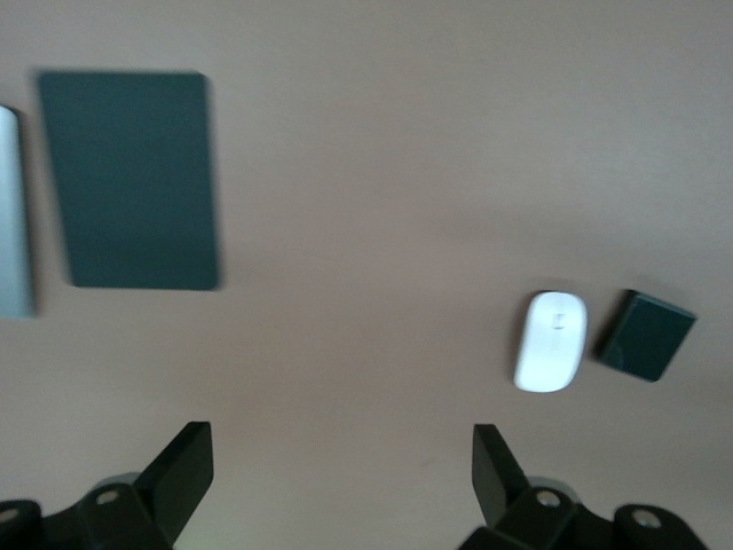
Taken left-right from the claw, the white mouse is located 195 millimeters to the right.
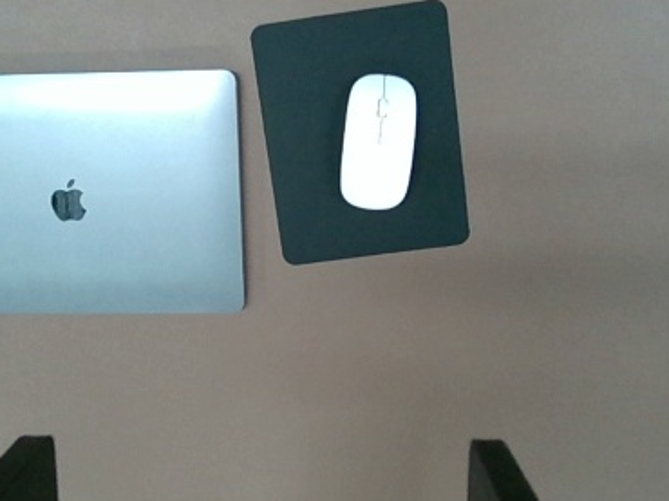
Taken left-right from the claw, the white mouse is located 71 millimeters to the right.
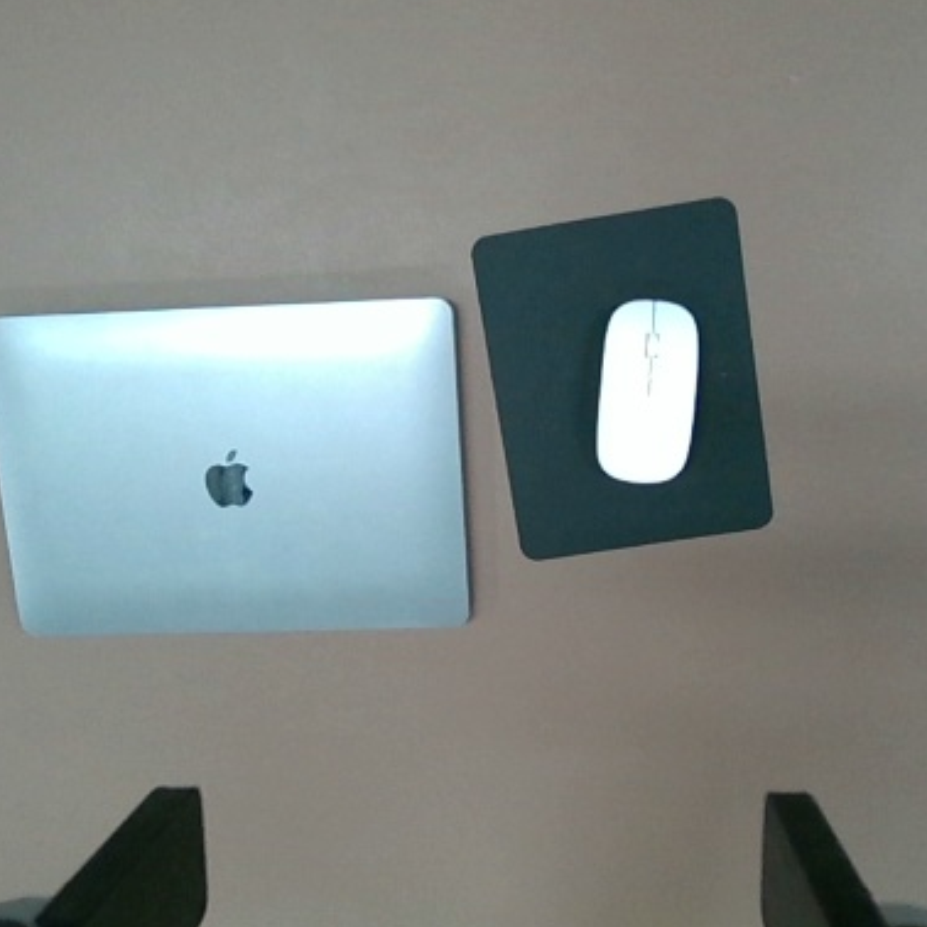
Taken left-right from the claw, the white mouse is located 74 millimeters to the right.
